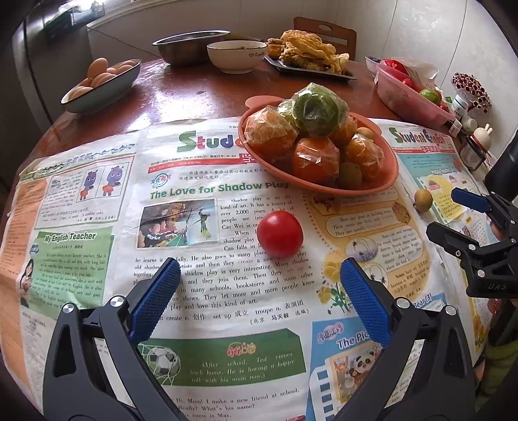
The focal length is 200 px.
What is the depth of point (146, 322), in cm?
6.6
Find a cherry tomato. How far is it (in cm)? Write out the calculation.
Location: (279, 231)
Edge pixels: (264, 216), (296, 252)
Size in the image = sqrt((296 - 264)^2 + (252 - 216)^2) = 48 px
Physical size ≈ 2.9 cm
Depth = focal length * physical size / size in the image = 200 * 2.9 / 48 = 12.1 cm
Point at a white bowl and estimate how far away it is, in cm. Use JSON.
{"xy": [236, 56], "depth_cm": 26.5}
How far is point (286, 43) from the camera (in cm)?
35.5
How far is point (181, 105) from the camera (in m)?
0.235
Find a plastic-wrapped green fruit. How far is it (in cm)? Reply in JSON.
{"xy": [319, 110], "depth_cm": 12.3}
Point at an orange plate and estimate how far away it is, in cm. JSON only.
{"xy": [387, 177], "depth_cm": 15.2}
